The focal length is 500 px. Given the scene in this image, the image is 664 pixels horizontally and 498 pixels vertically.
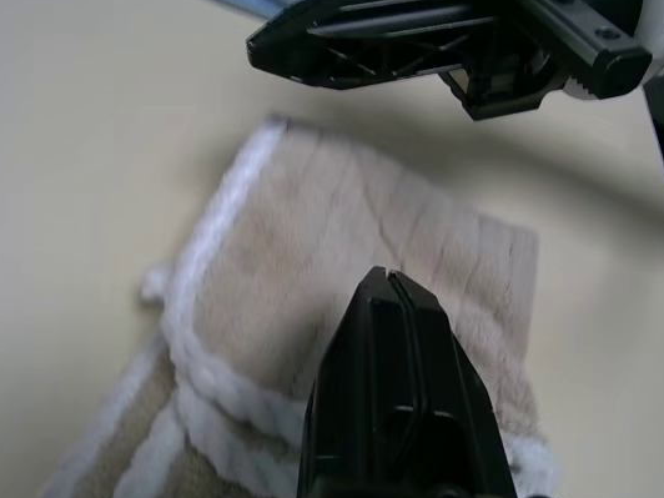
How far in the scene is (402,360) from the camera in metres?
0.094

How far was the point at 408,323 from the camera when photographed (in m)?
0.103

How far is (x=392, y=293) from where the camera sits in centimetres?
11.3

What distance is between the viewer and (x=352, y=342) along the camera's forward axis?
10.2 cm

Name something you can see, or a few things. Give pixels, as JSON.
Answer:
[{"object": "towel", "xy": [377, 235]}]

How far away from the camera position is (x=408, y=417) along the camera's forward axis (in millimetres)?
84

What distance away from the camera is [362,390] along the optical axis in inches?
3.49

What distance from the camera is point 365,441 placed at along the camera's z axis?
81 mm

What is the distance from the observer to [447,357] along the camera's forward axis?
0.317 feet
